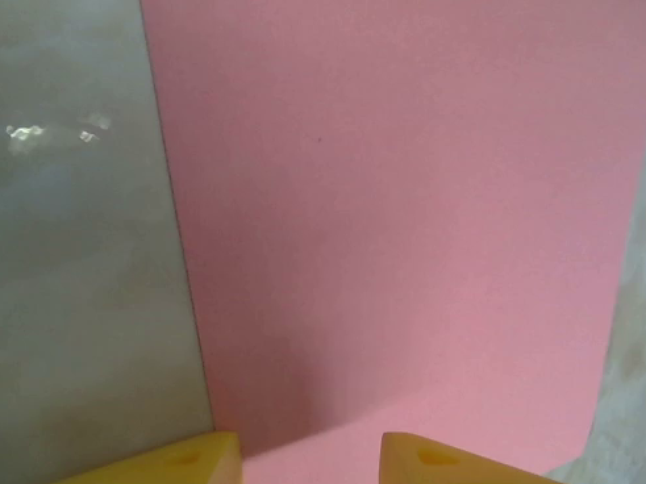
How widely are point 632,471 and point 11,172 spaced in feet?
0.956

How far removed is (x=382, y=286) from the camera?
0.356ft

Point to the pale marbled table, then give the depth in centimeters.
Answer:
[11, 209], 6.3 centimeters

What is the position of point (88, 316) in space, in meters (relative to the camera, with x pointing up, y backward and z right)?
(-0.010, -0.071, -0.033)

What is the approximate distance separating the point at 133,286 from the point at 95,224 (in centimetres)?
1.1

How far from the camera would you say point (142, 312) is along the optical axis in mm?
76

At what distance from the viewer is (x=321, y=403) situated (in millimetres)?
103

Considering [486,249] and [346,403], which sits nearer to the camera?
[346,403]

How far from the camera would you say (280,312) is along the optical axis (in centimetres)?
9.2

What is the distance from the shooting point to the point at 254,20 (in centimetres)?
8.0

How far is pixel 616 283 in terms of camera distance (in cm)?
19.2

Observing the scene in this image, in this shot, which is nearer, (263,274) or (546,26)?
(263,274)

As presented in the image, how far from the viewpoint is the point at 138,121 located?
0.071 meters

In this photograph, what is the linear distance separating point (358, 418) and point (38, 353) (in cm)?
6.7

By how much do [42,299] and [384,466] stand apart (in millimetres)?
60

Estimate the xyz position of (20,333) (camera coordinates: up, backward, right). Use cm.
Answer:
(-1.2, -6.6, -4.0)

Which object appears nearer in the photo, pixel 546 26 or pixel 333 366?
pixel 333 366

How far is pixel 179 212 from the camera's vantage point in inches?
3.04
